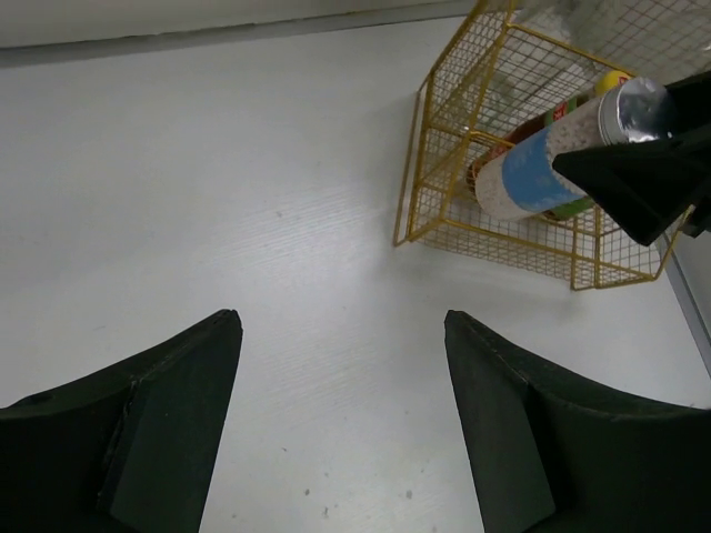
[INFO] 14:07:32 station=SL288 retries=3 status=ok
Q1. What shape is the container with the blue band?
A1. It is cylindrical.

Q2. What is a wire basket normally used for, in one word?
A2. Storage

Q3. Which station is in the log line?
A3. SL288

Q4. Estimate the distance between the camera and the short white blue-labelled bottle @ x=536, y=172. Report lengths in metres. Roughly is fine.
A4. 0.32 meters

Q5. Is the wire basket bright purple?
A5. No, it's yellow-gold.

